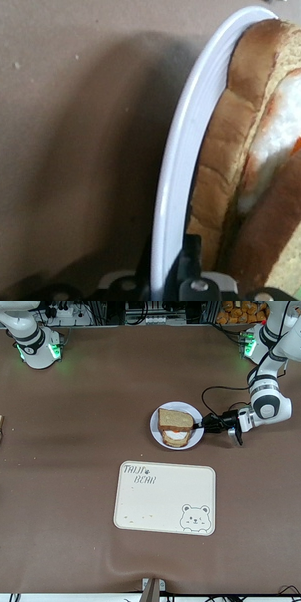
> So how far away from us is the spot at pixel (146, 258) in this picture in m?
Somewhere near 0.141 m.
> need distance the egg at (283, 129) to the spot at pixel (146, 258)
[m]
About 0.087 m apart.
> Depth reading at the spot at pixel (278, 26) in m?
The depth is 0.167 m.
> From where the camera sits, does the spot at pixel (119, 279) lie nearer than the egg at (283, 129)?
yep
> Estimate depth: the spot at pixel (72, 85). [m]
The camera is 0.144 m from the spot at pixel (72, 85).
> What depth would a depth sensor at the camera report for the spot at pixel (288, 171) in m?
The depth is 0.165 m.
